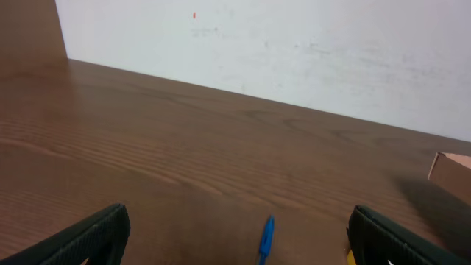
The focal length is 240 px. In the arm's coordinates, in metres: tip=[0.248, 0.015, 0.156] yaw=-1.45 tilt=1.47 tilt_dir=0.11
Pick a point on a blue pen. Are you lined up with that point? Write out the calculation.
Blue pen: pixel (266, 239)
Going straight down, the gripper lands: below the picture
Gap right in the picture: about 0.060 m
Gap up in the picture: about 0.104 m
Picture right, in the arm's axes = (cos(yaw), sin(yaw)) = (cos(-1.45), sin(-1.45)) = (0.121, -0.993)
Picture up, in the arm's axes = (-sin(yaw), cos(yaw)) = (0.993, 0.121)
Move = gap right * picture right + gap up * picture up = 0.060 * (0.121, -0.993) + 0.104 * (0.993, 0.121) = (0.111, -0.047) m
Goal = tip + move = (0.248, 0.015) + (0.111, -0.047) = (0.359, -0.032) m
Distance to move = sqrt(0.111^2 + (-0.047)^2) = 0.121 m
Lined up (within 0.02 m)? 0.121 >= 0.02, so no
